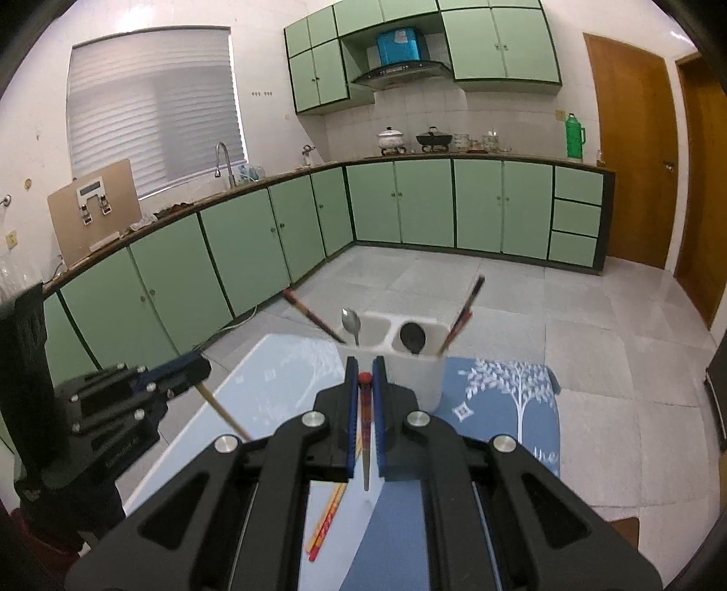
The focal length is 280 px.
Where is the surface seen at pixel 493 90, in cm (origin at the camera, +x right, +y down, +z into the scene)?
(105.8, -169.5, 163.5)

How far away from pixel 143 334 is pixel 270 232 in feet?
3.306

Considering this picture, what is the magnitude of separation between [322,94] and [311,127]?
19.48 inches

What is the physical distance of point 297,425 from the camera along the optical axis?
0.241 feet

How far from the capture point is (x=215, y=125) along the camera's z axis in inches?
64.86

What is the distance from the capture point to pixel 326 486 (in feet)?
0.974

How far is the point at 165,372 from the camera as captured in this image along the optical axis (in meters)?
0.143

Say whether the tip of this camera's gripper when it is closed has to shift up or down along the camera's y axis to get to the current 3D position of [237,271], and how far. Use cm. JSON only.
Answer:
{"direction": "up", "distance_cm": 19.3}

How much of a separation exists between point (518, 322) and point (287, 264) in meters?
1.491

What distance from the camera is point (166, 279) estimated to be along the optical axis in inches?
46.21

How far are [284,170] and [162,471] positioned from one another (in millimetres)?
2557

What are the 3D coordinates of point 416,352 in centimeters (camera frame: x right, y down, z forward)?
(6.9, 7.3, 36.0)

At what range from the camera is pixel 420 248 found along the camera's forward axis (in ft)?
7.476

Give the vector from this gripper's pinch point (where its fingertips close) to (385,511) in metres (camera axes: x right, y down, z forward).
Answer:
(0.025, 0.218, 0.130)

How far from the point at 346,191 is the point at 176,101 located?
1680 millimetres

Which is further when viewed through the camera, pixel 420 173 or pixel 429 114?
pixel 429 114

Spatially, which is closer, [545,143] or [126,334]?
[126,334]

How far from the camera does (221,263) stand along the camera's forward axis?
145.5cm

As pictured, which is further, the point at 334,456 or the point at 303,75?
the point at 303,75

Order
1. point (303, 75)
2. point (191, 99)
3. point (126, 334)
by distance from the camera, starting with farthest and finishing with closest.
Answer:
1. point (303, 75)
2. point (191, 99)
3. point (126, 334)

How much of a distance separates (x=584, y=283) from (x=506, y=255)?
0.645 metres

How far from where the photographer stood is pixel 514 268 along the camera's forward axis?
1.794 meters

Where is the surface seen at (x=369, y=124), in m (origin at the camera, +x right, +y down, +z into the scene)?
(0.053, -1.729, 2.409)

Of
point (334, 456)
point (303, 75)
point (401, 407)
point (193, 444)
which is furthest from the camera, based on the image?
point (303, 75)

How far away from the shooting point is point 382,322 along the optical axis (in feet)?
1.306

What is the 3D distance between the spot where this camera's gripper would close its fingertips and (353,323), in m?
0.274

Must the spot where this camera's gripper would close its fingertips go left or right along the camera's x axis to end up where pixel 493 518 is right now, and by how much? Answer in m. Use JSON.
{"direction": "right", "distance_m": 0.031}
